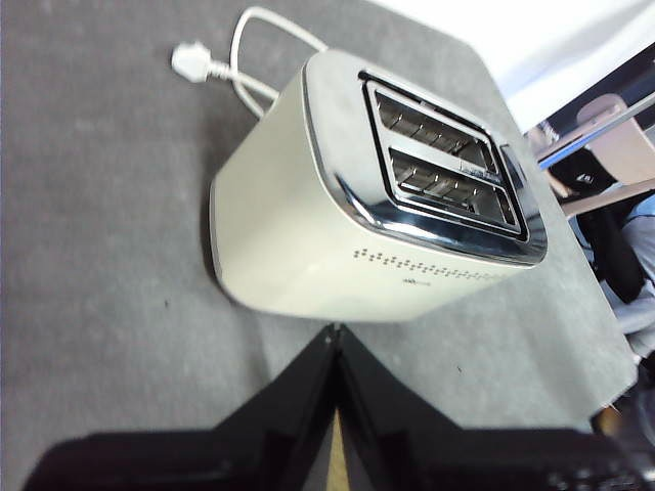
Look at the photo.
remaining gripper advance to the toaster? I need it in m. 0.153 metres or so.
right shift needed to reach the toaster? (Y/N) Y.
